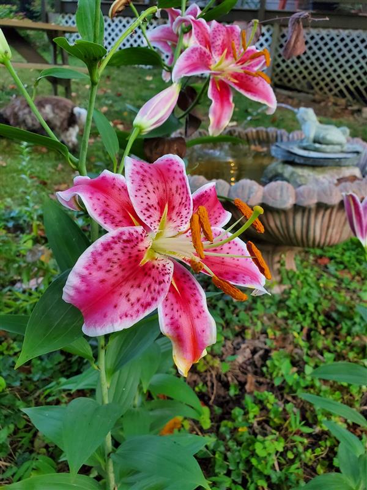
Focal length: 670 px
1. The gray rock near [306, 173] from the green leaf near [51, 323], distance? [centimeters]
105.7 cm
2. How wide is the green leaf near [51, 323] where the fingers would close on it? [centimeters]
3.6 cm
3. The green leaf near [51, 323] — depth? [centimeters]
47.8 cm
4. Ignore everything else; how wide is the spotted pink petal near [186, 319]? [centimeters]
3.9 cm
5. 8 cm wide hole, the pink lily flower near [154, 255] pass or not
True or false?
false
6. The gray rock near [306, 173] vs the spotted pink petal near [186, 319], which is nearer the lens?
the spotted pink petal
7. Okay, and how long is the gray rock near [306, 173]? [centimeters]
21.2 cm
